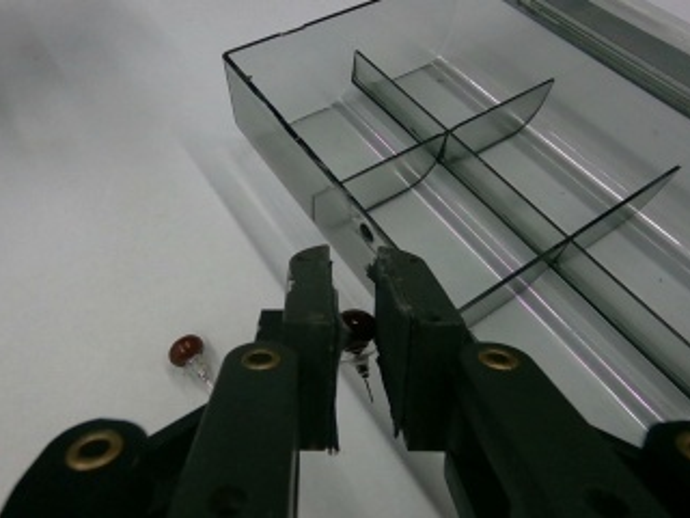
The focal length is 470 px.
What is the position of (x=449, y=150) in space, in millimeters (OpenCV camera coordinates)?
(40, -42, 185)

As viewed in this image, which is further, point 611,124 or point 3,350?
point 611,124

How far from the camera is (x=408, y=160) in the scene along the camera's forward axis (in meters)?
0.178

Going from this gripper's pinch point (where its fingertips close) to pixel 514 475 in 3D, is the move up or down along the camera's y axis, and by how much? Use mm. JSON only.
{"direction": "down", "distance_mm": 16}

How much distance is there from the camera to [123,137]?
20.5 cm

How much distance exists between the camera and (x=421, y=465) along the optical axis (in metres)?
0.141

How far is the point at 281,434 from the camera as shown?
55 mm

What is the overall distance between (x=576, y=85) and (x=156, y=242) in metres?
0.180

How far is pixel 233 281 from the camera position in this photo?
170 millimetres

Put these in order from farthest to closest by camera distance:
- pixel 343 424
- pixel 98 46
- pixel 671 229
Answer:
pixel 98 46
pixel 671 229
pixel 343 424

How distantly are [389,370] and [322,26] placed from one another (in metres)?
0.149

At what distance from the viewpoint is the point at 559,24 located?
0.189m

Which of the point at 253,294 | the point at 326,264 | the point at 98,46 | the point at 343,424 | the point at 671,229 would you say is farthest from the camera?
the point at 98,46

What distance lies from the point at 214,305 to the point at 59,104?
0.137m

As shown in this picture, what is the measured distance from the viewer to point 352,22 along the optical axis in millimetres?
191

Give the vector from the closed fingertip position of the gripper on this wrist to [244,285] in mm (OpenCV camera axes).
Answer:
(-38, 2, 56)

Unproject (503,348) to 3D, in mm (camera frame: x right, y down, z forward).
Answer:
(24, 14, 73)

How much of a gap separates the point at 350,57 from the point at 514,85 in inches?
3.11

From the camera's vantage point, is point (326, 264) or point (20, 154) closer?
point (326, 264)

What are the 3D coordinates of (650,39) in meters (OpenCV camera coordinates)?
(0.165, -0.119, 0.264)

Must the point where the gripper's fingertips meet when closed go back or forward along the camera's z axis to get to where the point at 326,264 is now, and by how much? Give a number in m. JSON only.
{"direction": "back", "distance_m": 0.018}

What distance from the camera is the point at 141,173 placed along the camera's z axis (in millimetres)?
195

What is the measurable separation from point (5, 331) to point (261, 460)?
149 mm

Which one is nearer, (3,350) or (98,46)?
(3,350)

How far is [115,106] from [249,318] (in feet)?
0.433

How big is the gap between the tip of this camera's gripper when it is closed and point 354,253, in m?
0.044

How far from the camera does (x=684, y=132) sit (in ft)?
0.560
